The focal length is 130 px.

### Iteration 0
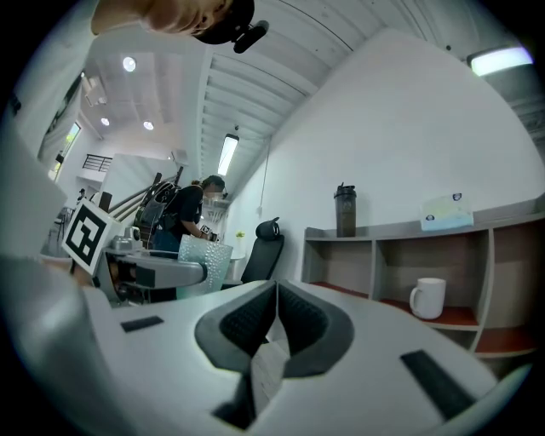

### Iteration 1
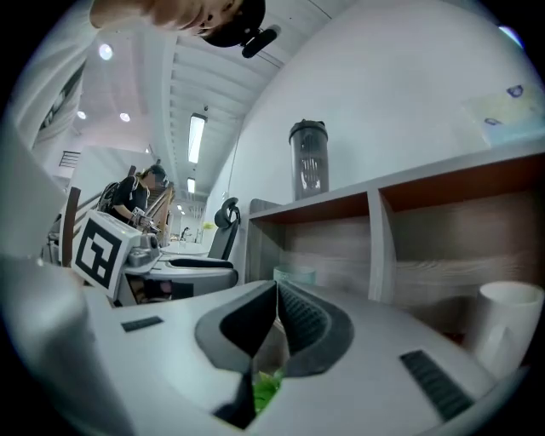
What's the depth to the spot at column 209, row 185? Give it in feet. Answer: 12.4 ft.
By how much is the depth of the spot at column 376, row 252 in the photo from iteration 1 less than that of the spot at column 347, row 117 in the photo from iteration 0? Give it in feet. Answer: 1.7 ft.
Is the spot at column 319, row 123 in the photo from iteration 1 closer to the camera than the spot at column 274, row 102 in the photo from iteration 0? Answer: Yes.
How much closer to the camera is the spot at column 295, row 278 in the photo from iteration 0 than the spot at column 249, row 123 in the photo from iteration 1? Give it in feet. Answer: 1.5 ft.
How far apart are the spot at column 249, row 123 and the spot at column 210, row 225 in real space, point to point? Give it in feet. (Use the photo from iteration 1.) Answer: 4.2 ft.
